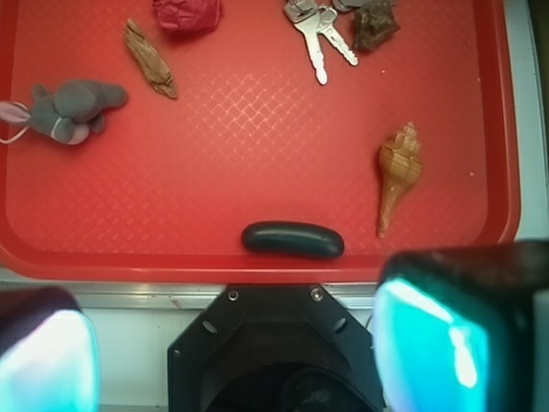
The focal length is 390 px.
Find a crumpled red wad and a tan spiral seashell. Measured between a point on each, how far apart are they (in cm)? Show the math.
Crumpled red wad: at (185, 4), depth ≈ 26.1 cm
Tan spiral seashell: at (398, 174), depth ≈ 27.7 cm
Offset in the image plane ≈ 19.2 cm
Depth offset = 27.7 - 26.1 = 1.6 cm
Straight-line distance = √(offset in the image plane² + depth offset²) = √(19.2² + 1.6²) = 19.3 cm
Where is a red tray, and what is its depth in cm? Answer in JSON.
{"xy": [234, 239], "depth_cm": 28.8}
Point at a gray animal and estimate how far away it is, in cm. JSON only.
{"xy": [64, 110], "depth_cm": 26.1}
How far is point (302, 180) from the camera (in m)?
0.29
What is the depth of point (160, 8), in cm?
26.2
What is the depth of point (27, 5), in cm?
30.0
